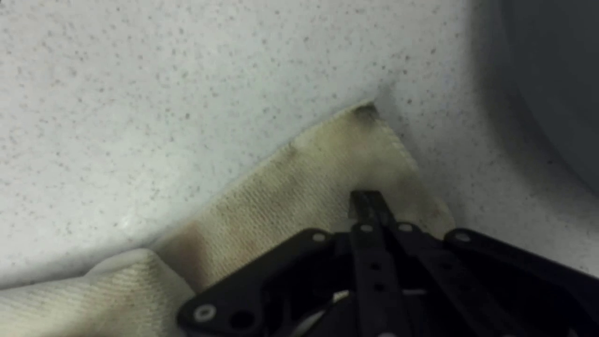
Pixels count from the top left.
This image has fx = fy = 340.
### Find the depth of the point at (102, 108). (in centimeters) Roughly is fine.
16

### What's the range from the camera to the point at (230, 79)? (in centimeters) Roughly is fine.
16

### Give me the range from the camera to the cloth at (289, 196). (in centimeters) Roughly is fine.
16

### which is nearer, the point at (271, 166) or the point at (228, 308)
point at (228, 308)

### At what distance from the camera does the point at (264, 291) appear? (in centimeters) Roughly is fine.
9

### From the camera, how far is the point at (416, 201)? (in centimeters) Roughly is fine.
17

### What distance separates the point at (271, 166) from the point at (230, 79)? (in centimeters) Roughly is fine.
4

### Length of the straight line joining the point at (264, 291) and the cloth at (289, 196)? (in centimeters) Roughly is fine.
7

